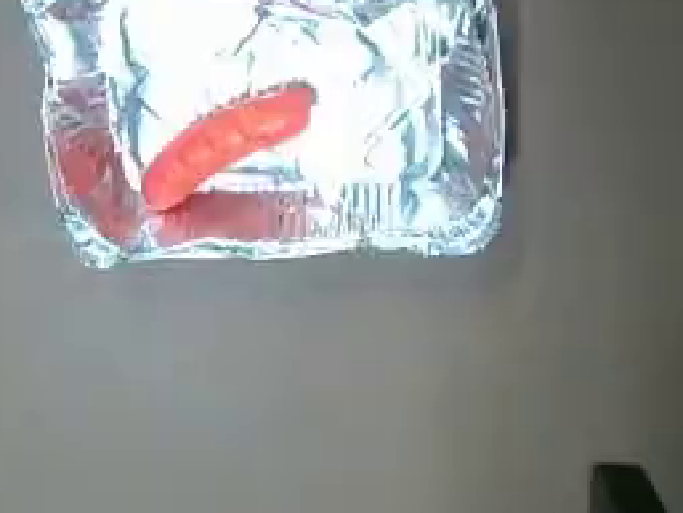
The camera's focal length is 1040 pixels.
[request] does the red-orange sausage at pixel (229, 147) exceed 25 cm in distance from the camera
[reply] Yes
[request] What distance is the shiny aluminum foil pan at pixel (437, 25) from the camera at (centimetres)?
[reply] 50.4 cm
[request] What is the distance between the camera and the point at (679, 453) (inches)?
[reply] 23.3 in
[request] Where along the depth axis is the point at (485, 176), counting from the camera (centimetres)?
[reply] 52.0 cm
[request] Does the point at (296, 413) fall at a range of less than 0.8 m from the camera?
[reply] Yes
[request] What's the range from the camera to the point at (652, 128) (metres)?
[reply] 0.536 m
